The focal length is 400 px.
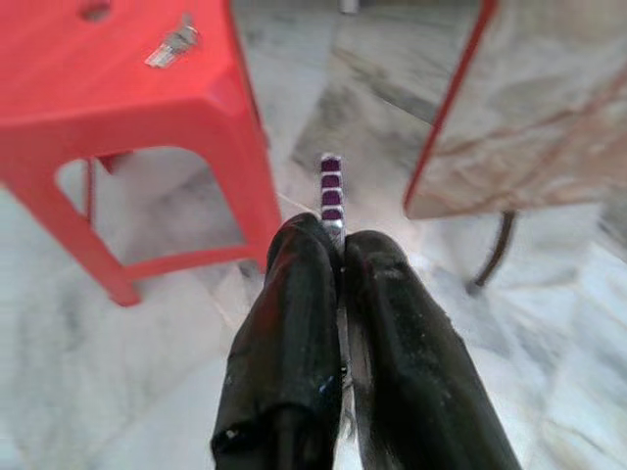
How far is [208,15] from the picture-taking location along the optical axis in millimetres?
393

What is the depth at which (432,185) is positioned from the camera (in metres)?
0.456

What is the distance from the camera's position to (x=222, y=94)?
364mm

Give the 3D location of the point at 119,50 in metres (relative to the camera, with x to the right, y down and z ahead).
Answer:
(-0.180, -0.167, 0.369)

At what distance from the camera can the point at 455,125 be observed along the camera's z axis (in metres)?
0.367

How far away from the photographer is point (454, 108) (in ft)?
1.133

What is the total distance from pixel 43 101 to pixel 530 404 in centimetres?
79.7

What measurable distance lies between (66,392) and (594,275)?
996mm

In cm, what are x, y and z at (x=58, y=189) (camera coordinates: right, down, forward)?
(-27.0, -4.2, 42.1)

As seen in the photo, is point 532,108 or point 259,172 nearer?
point 532,108

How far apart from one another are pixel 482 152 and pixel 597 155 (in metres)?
0.147

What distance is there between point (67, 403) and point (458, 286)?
0.718 m

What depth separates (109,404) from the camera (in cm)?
65.9

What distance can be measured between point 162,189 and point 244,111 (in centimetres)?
51.6

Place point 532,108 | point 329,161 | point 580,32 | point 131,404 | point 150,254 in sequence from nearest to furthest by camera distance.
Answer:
point 329,161
point 580,32
point 532,108
point 131,404
point 150,254

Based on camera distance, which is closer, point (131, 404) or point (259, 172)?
point (259, 172)

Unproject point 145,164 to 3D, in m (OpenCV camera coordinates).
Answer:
(-0.361, -0.142, 0.859)

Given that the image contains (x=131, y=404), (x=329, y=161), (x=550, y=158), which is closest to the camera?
(x=329, y=161)

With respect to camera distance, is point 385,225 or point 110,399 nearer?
point 110,399

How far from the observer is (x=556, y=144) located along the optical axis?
0.412 meters

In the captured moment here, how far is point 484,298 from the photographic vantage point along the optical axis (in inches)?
29.20

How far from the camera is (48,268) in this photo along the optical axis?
0.769 metres

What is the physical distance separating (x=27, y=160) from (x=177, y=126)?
147mm
